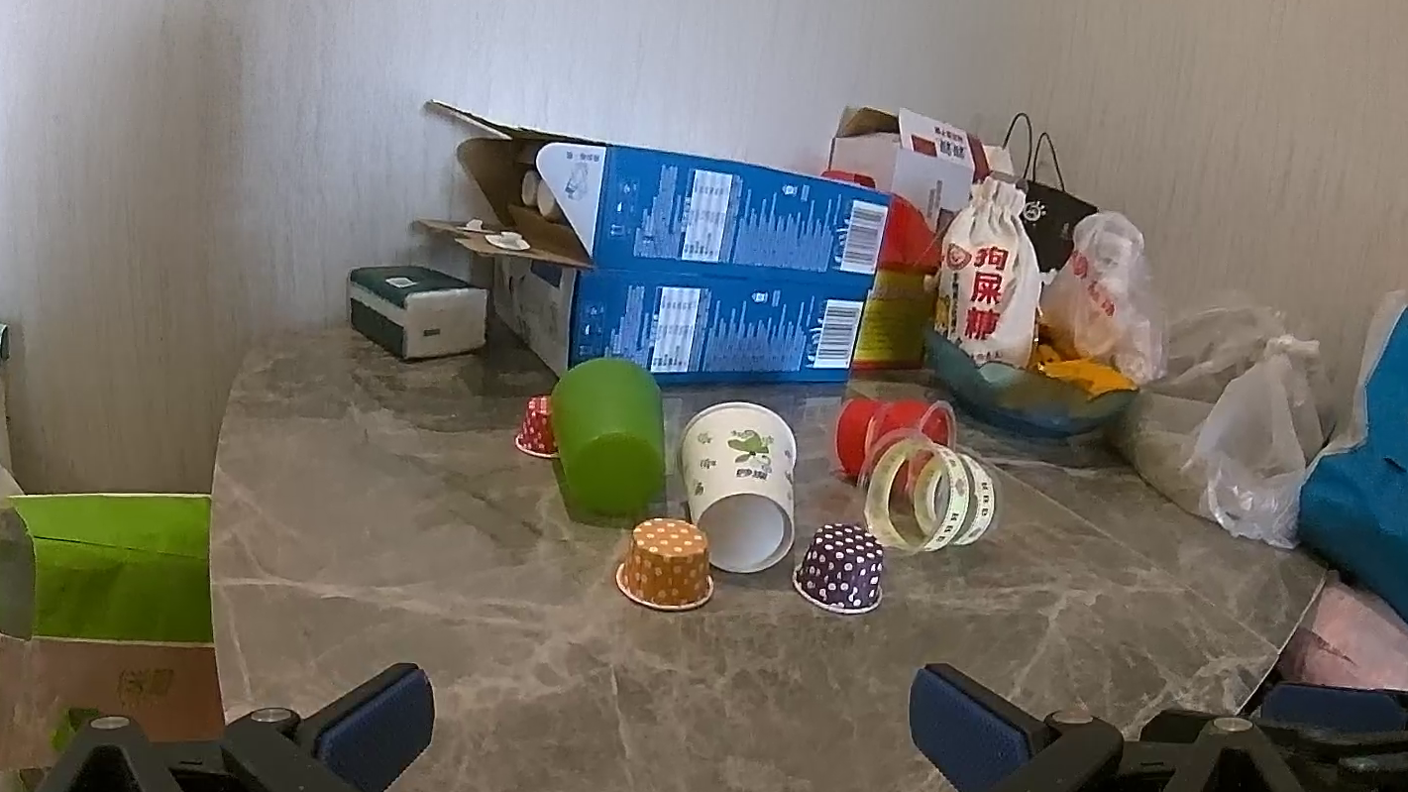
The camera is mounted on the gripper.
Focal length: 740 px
1. With y measured upward from the image's bottom edge, is the y of the orange dotted cup seen at (x=667, y=564) greater than the y of the green cup seen at (x=607, y=443)?
no
2. In pixel coordinates with the origin at the top-left and y increasing downward, which has the smaller y value: the purple dotted cup seen at (x=841, y=569) or the green cup seen at (x=607, y=443)?
the green cup
3. If a text caption were centered exactly between the green cup seen at (x=607, y=443) and the purple dotted cup seen at (x=841, y=569), on which side of the caption would the purple dotted cup seen at (x=841, y=569) be: right or left?
right
4. Which side of the photo, bottom or top, should a crop start from so that the orange dotted cup seen at (x=667, y=564) disappears before the small red dotted cup seen at (x=536, y=425)?
bottom
5. Would the part of the green-topped carton seen at (x=95, y=592) be in the half of this photo touching the neighbouring image if the neighbour went on the right?
no
6. Which way does the green-topped carton seen at (x=95, y=592) travel if it's shoved outward, away from the photo's middle, right or left?
left
